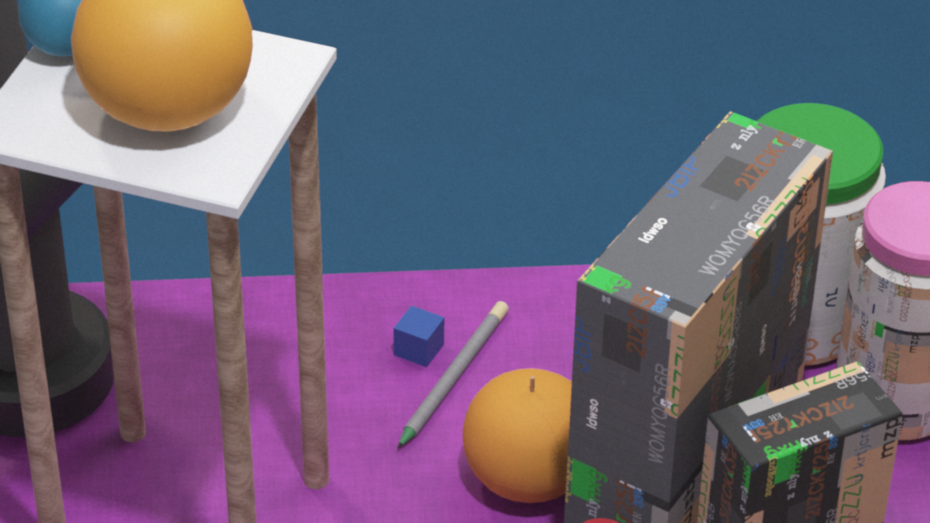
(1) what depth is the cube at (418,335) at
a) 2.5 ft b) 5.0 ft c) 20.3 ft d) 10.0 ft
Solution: b
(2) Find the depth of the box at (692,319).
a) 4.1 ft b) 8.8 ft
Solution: a
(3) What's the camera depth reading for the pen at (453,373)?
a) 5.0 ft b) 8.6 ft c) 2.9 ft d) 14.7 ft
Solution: a
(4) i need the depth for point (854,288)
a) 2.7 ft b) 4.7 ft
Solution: b
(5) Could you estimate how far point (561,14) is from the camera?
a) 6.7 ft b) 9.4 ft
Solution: b
